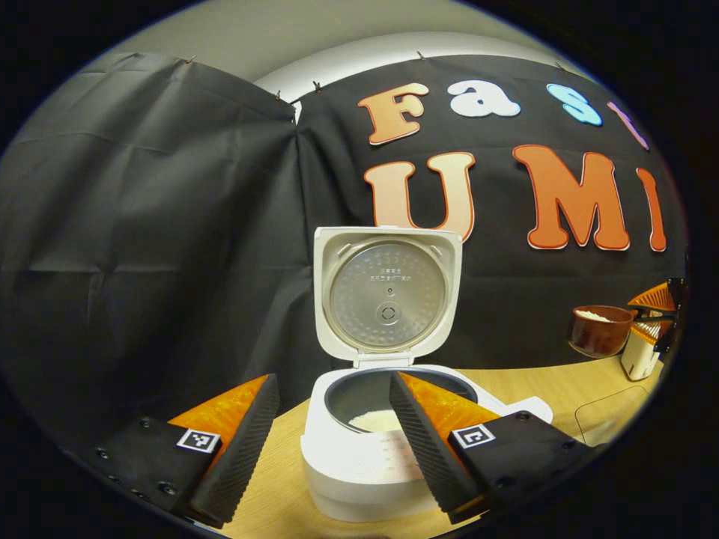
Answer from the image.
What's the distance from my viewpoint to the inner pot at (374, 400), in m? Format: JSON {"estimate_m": 0.355}
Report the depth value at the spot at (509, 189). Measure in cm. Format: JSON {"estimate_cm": 49.9}
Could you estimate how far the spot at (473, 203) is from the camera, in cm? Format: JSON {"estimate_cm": 55.8}
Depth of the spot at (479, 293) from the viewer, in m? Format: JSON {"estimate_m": 0.573}
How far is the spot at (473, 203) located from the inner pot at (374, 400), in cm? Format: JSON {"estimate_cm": 56.0}
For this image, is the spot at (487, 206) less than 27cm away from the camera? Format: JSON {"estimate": false}
